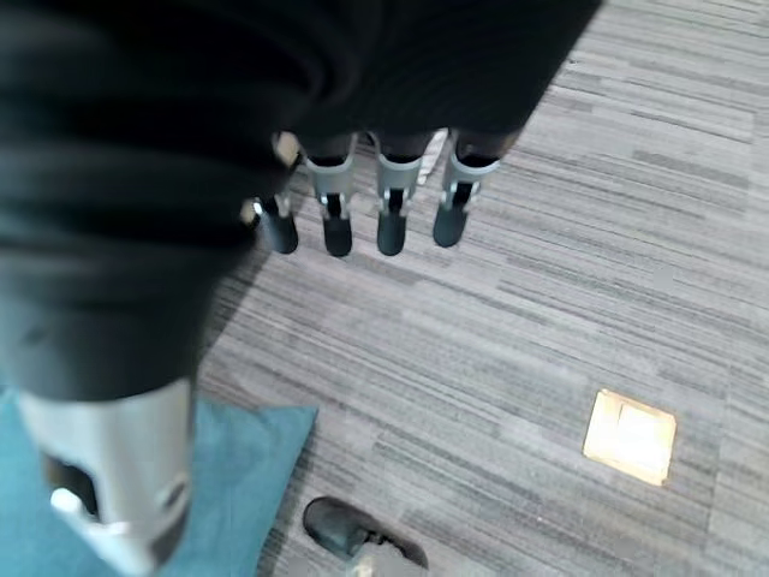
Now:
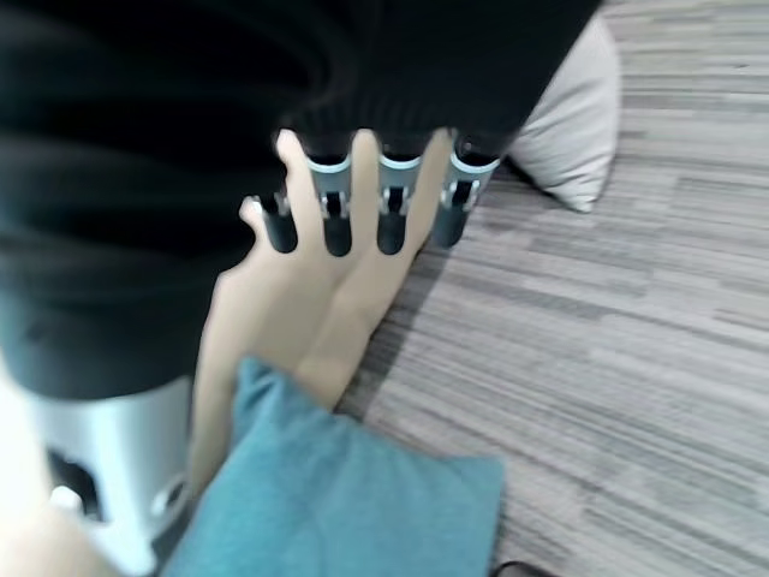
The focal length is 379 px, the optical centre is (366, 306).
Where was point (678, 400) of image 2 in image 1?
[458, 354]
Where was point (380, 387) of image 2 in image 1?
[215, 342]
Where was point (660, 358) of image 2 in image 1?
[451, 320]
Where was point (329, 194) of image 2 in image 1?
on the gripper
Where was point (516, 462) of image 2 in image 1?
[329, 407]
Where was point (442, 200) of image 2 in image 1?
on the gripper
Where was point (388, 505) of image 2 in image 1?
hidden
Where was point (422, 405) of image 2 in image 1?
[254, 359]
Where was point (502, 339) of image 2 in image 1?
[333, 299]
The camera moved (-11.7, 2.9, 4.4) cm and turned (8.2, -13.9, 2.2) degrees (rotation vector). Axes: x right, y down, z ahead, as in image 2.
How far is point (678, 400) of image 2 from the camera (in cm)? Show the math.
Match in image 1: (458, 354)
Lens distortion: small
Without the rotation = (458, 354) rotated by (-8.2, 13.9, -2.2) degrees = (572, 412)
Parallax in x = 572 − 678 = -106 px
Pixels from centre = 572 − 366 = 206 px
Depth = (focal length × move right − pixels from centre × move ahead) / parallax = (379 × (-11.7) − 206 × 4.4) / (-106) = (-4434.3 − 906.4) / (-106) = -5340.7 / (-106) = 50.4 cm
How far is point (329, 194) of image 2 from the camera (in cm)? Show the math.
Match in image 1: it moves with the camera, so can't triangulate
Depth by eye ≈ 15.0 cm
